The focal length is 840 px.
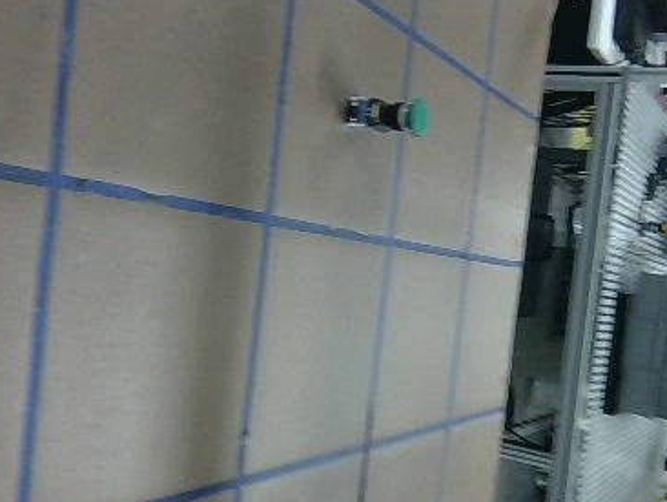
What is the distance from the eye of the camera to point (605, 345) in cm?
200.7

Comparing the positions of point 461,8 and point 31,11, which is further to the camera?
point 461,8

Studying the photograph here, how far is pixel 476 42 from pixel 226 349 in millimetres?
594

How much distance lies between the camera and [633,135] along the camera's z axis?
6.564 ft

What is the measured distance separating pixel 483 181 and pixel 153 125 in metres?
0.66

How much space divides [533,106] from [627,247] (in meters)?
0.88

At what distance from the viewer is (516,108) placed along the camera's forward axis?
1279mm

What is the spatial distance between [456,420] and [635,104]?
1112 millimetres

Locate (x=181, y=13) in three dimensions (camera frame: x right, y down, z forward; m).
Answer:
(-0.114, -0.177, 0.652)

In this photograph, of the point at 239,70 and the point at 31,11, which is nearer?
the point at 31,11

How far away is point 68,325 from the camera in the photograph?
59.2 centimetres

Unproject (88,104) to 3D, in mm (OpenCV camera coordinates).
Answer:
(-165, -98, 587)

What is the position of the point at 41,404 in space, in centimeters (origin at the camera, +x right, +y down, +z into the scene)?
(-19.7, 10.4, 57.9)

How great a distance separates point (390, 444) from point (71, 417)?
0.52m

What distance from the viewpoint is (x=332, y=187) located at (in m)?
0.86

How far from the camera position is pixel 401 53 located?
3.124ft

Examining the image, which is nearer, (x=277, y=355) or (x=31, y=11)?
(x=31, y=11)

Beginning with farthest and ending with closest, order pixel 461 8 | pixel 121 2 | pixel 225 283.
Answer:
pixel 461 8, pixel 225 283, pixel 121 2

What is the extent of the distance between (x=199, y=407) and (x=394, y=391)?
1.207 ft

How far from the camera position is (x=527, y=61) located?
1.29 metres

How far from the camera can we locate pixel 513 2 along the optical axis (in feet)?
3.97

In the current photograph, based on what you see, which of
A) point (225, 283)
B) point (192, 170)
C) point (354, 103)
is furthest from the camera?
point (354, 103)

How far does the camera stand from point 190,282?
0.69 metres
